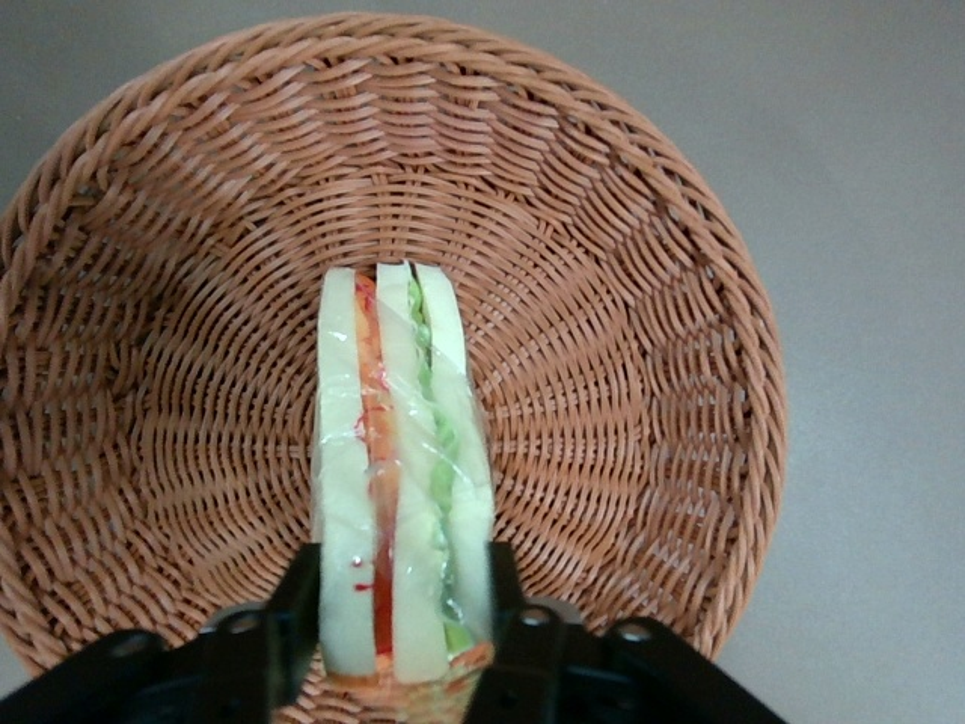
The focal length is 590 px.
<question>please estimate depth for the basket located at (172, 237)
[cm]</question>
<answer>Its depth is about 22.7 centimetres.</answer>
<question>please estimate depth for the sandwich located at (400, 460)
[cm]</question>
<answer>Its depth is about 16.1 centimetres.</answer>
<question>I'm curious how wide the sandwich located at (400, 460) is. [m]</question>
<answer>Just about 0.049 metres.</answer>
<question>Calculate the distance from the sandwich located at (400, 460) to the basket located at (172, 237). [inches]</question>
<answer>I'd say 5.6 inches.</answer>
